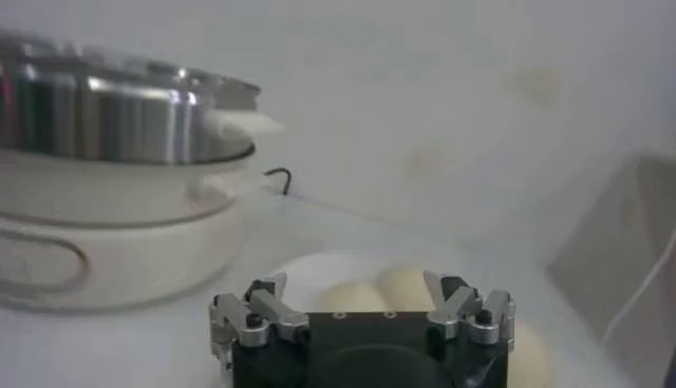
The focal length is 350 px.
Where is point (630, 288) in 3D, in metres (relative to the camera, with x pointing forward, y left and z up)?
(0.589, -0.496, -0.151)

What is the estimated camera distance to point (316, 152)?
0.679 m

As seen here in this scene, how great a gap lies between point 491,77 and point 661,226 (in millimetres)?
366

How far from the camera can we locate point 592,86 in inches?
21.32

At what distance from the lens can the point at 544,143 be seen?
57.5cm

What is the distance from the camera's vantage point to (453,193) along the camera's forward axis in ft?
2.068

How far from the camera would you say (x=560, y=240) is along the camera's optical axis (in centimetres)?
60.3

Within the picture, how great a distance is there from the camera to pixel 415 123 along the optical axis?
621mm

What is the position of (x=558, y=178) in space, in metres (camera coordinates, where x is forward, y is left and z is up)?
(0.582, -0.367, 0.037)

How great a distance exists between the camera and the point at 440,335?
0.150 metres

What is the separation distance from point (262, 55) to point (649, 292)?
2.643 ft

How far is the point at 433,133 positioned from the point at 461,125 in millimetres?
47

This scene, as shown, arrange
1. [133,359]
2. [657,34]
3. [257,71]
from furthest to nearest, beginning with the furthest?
[257,71]
[657,34]
[133,359]

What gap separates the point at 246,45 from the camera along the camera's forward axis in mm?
691

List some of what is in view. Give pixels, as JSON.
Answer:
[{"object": "baozi", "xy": [406, 286]}]

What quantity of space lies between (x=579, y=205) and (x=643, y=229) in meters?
0.105

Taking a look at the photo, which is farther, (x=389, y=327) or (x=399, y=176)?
(x=399, y=176)

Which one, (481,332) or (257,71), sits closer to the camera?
(481,332)
